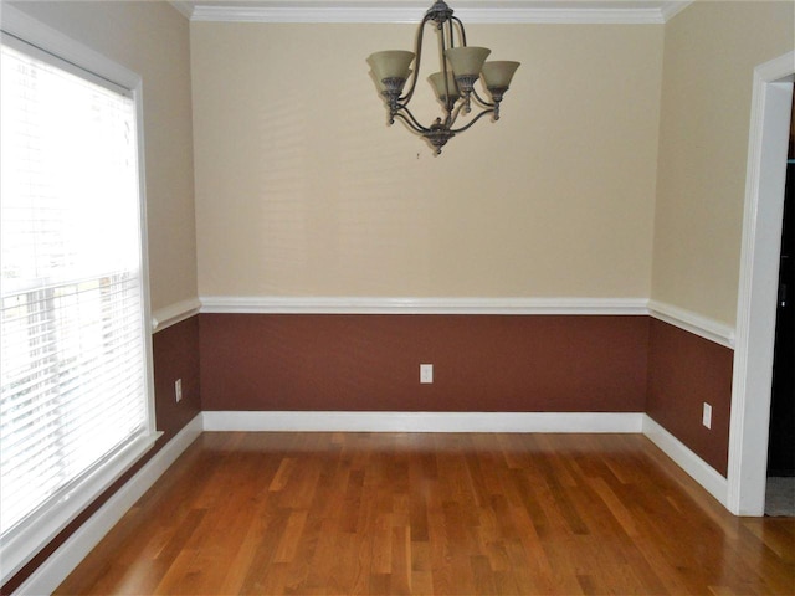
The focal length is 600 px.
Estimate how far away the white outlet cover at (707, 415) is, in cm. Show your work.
Edge pixels: (708, 403), (706, 428)
Actual span ≈ 13.2 cm
Span in the image = √((708 − 706)² + (428 − 403)²) = 25 px
Distance from the camera = focal length × actual span ÷ span in the image = 600 × 13.2 ÷ 25 = 316.8 cm
